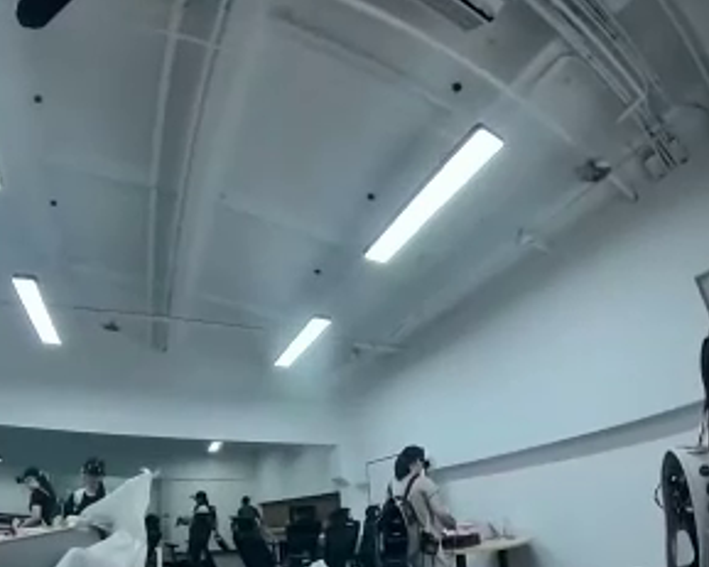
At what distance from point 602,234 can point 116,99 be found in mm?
3679

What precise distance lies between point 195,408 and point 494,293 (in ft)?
12.936

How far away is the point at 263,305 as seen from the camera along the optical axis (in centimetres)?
438.2

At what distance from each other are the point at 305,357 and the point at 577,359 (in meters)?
3.693

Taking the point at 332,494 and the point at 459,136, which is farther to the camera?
the point at 332,494

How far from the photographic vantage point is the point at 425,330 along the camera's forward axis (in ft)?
14.274

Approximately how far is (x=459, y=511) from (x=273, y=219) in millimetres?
3384

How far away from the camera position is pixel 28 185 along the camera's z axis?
2.608m

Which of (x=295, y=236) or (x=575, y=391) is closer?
(x=575, y=391)

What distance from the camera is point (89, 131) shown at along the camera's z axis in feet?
7.871

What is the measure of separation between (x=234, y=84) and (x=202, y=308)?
279.1 cm

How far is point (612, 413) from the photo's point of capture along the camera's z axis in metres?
2.382

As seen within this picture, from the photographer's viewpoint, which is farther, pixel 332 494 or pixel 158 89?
pixel 332 494

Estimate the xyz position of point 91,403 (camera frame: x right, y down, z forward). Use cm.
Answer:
(-339.3, 137.5, 394.1)

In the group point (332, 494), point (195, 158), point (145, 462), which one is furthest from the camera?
point (332, 494)

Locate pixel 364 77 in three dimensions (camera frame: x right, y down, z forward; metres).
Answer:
(0.073, -1.324, 2.369)

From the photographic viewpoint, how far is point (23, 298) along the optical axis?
2574mm

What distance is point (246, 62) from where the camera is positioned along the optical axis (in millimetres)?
2126

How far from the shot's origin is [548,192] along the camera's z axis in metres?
2.835

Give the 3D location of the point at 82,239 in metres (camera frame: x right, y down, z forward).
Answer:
(-2.638, -0.573, 3.226)

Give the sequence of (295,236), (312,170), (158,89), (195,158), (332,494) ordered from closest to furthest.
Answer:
(158,89), (195,158), (312,170), (295,236), (332,494)

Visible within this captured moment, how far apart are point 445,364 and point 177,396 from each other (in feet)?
11.388

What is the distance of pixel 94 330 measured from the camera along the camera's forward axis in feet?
14.494
